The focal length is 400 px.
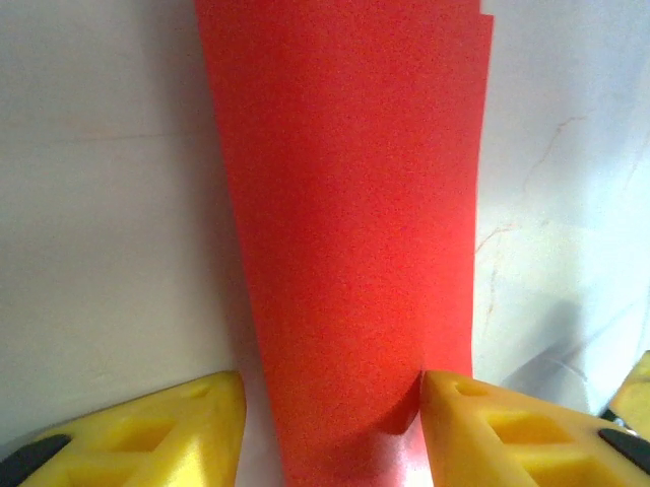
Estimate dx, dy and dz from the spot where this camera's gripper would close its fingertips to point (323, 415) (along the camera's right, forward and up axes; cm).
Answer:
(-0.2, 0.4, -0.7)

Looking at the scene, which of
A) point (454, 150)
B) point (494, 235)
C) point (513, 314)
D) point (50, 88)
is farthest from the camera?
point (513, 314)

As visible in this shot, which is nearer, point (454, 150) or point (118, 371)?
point (118, 371)

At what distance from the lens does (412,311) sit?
10.7 centimetres

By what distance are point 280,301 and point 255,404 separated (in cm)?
3.2

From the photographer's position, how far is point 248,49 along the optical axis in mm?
69

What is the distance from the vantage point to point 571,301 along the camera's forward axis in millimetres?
225

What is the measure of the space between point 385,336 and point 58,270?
2.76 inches

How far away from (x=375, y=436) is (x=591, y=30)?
0.164 meters

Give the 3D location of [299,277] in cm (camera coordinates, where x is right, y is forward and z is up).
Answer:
(-0.6, 8.5, -0.7)

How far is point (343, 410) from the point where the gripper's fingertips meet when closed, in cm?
0.8

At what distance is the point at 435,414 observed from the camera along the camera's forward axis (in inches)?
3.27

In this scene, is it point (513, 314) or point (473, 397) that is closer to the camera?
point (473, 397)

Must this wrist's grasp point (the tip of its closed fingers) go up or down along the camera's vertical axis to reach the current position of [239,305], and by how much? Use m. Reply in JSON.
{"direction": "up", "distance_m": 0.021}

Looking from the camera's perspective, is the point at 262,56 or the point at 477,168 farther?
the point at 477,168

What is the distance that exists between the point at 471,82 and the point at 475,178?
0.030 m

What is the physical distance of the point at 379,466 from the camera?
107mm

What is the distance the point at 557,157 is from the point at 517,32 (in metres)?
0.061

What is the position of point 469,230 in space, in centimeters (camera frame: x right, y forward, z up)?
(4.8, 13.3, 0.4)

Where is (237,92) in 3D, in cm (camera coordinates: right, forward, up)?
(-1.6, 7.1, 2.7)

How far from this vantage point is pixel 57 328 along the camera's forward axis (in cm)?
6.7

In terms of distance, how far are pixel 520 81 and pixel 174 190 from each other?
0.382 feet

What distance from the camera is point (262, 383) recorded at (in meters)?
0.099

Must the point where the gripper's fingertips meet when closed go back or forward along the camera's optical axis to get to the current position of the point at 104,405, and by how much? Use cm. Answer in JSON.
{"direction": "back", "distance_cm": 1.8}

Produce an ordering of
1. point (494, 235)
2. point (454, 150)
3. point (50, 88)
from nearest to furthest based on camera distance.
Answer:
point (50, 88), point (454, 150), point (494, 235)

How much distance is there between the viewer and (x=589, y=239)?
0.214m

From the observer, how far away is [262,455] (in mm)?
107
